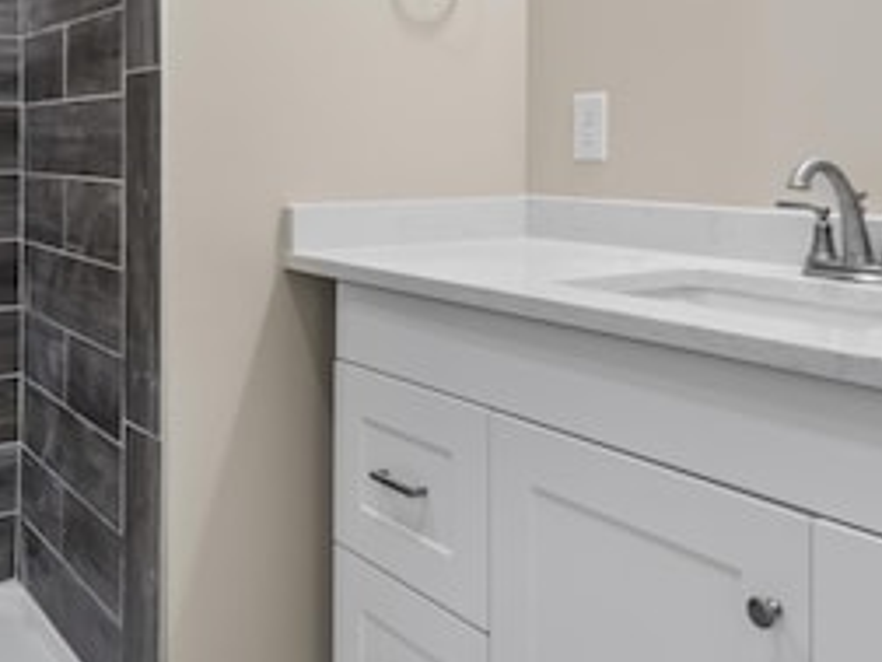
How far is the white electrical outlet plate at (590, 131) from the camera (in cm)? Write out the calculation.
Opposite edges: (590, 91), (590, 163)
Physical size ≈ 13.3 cm
Size in pixels = 163 - 91 = 72 px
Focal length ≈ 1040 px
Depth = focal length * physical size / size in pixels = 1040 * 13.3 / 72 = 192.1 cm
